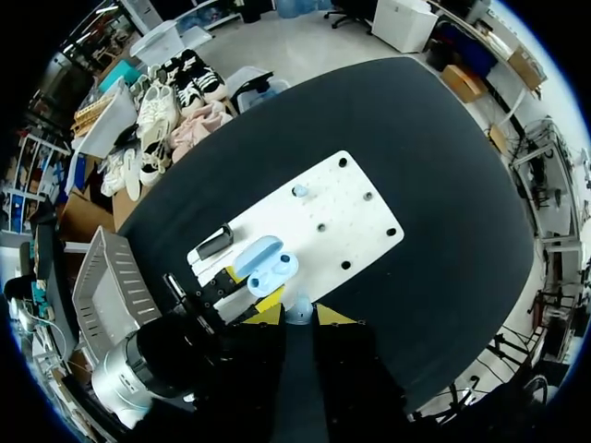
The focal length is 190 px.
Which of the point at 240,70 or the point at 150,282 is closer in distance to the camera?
the point at 150,282

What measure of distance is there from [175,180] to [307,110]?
0.877 feet

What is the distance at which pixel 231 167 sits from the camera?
0.947ft

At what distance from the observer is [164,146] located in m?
0.519

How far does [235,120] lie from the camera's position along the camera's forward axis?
298 millimetres

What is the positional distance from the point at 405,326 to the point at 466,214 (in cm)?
22.7

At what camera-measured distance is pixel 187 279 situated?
278 millimetres

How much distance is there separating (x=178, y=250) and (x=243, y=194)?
0.149 m

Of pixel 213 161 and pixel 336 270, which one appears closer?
pixel 336 270

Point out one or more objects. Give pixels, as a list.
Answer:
- earbud (297, 307)

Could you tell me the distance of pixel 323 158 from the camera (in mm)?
280

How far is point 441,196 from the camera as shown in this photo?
26.4 centimetres

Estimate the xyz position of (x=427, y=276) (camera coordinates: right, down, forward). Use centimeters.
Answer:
(20.2, 7.1, 25.6)

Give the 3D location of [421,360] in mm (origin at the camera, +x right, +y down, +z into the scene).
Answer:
(220, 232, 243)

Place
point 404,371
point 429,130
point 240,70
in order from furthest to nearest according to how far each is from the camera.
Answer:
point 240,70
point 429,130
point 404,371

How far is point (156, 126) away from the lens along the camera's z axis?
1.643ft

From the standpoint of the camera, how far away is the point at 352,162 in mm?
268

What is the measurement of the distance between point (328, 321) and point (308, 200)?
7.83 inches
